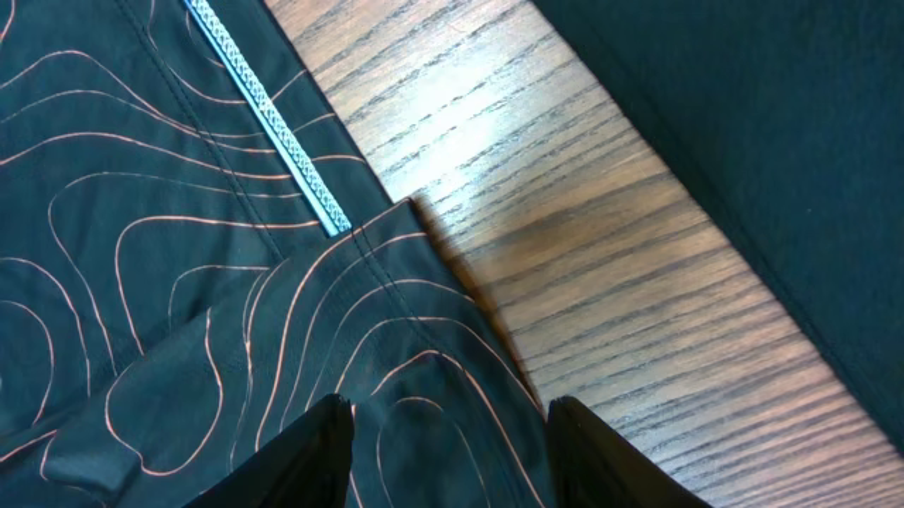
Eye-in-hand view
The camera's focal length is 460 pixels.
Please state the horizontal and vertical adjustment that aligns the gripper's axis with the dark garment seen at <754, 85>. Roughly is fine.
Right by 8 cm, then up by 6 cm
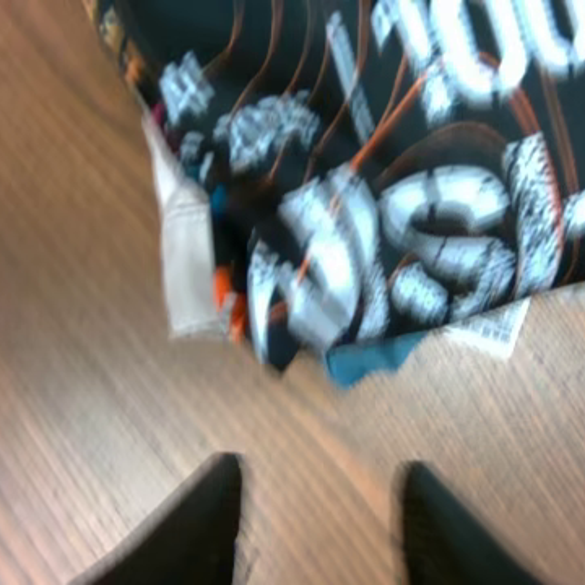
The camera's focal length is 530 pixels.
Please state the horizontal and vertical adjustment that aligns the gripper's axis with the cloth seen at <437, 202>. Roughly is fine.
Right by 3 cm, then up by 3 cm
